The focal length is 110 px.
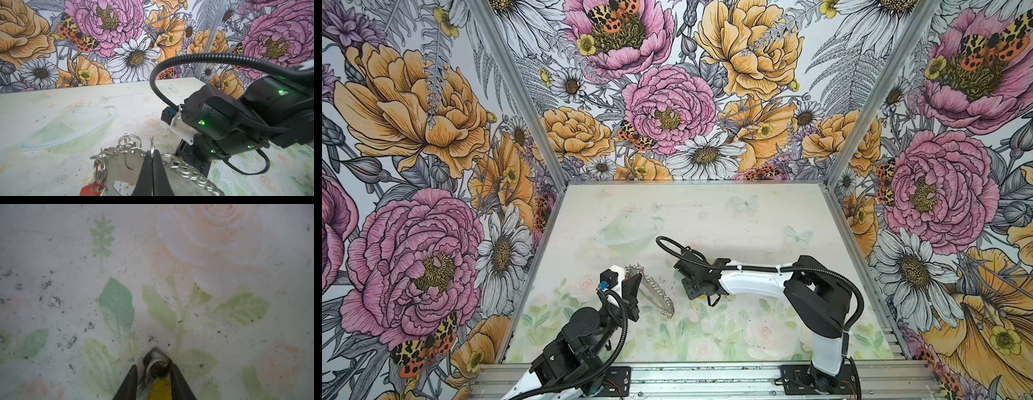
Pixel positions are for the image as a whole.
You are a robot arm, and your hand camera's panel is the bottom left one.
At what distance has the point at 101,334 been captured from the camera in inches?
3.92

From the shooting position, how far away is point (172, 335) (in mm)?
101

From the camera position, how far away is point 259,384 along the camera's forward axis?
0.342 ft

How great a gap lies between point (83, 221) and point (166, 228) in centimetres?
7.4

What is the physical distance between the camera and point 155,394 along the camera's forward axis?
98 mm

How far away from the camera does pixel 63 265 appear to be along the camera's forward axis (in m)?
0.10

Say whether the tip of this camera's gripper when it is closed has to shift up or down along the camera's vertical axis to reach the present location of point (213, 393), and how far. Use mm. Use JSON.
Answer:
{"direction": "down", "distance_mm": 25}

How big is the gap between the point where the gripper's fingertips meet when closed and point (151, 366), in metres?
0.004

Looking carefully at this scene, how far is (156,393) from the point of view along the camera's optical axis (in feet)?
0.32

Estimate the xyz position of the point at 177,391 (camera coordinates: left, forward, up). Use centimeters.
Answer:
(-1.4, 6.6, -4.8)

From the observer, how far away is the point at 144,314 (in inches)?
3.95

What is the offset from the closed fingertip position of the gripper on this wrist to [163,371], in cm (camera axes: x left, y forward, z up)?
(-1.0, 0.5, -0.3)

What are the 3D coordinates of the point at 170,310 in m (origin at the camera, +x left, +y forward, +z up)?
(-0.016, 0.101, -0.002)

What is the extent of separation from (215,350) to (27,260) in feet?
0.61

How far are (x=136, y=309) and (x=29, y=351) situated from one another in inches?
3.99

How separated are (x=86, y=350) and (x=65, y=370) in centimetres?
2.6

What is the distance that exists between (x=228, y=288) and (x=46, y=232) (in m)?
0.17

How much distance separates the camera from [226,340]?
103 mm

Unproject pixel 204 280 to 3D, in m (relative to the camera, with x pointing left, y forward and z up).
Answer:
(-0.047, 0.102, 0.023)

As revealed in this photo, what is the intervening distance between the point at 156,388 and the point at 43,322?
0.377 feet

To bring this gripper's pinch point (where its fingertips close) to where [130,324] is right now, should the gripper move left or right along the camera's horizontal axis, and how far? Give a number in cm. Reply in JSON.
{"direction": "left", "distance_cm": 2.1}

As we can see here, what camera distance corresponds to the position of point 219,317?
10.3cm
